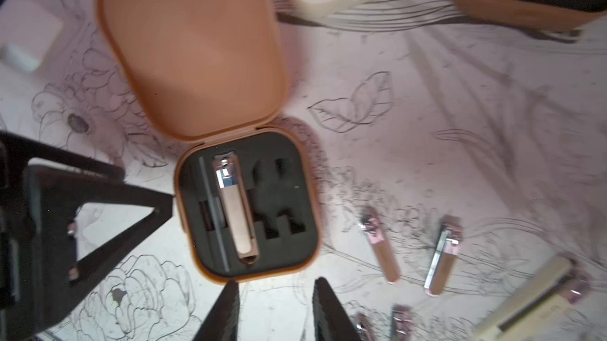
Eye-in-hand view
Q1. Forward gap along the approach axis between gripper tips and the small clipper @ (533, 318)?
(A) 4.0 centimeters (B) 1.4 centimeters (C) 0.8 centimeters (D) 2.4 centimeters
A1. (A)

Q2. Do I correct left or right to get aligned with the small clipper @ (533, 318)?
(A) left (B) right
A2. (B)

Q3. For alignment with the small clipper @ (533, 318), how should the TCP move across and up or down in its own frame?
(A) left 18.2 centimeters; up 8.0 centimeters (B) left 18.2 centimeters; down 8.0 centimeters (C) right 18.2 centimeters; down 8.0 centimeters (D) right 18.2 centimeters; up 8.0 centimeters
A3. (C)

